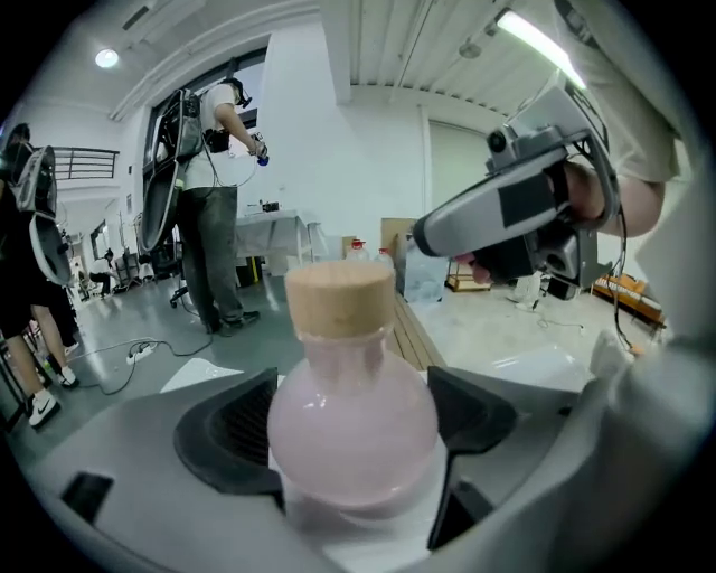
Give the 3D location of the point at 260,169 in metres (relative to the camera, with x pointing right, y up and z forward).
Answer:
(-1.380, 1.660, 1.928)

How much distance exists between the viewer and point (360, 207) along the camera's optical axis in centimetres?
221.7

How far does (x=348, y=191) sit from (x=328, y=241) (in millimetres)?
739

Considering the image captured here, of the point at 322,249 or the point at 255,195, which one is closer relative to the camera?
the point at 322,249

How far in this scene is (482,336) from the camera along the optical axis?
1.325 m

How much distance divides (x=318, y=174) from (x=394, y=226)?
128.3cm

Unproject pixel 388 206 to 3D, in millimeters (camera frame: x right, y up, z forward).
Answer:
(438, 1119, 2221)

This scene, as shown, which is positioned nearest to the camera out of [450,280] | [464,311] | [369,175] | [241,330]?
[241,330]

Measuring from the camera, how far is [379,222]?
2.294m

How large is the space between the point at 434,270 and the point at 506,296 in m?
1.430

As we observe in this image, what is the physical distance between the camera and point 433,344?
4.055 ft

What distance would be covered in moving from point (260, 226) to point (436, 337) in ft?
6.282

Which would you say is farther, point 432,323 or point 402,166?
point 402,166

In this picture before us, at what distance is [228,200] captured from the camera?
77.9cm

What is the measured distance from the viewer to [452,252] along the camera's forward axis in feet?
0.304

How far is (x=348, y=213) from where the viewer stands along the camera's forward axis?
2.237 meters

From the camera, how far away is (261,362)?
777 millimetres
